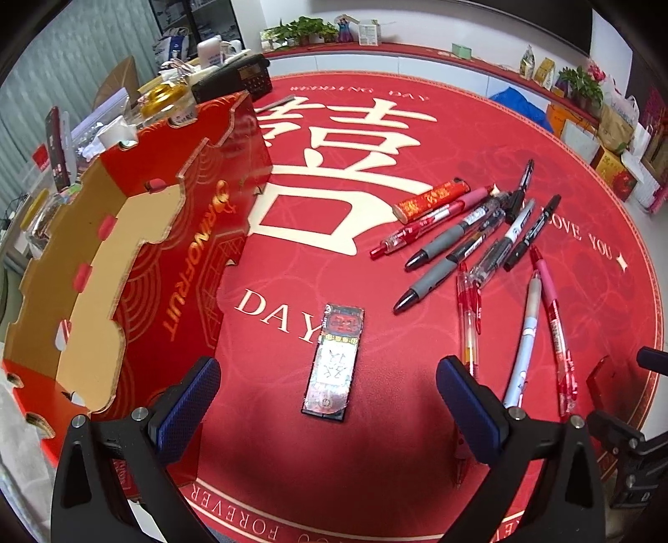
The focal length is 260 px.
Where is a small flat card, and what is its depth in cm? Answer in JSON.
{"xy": [333, 358], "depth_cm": 13.7}
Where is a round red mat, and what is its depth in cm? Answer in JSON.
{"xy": [376, 460], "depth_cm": 11.6}
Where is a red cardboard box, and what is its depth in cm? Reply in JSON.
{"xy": [138, 267], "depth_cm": 9.1}
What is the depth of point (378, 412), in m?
0.13
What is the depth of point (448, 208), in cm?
17.9
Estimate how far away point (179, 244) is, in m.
0.12
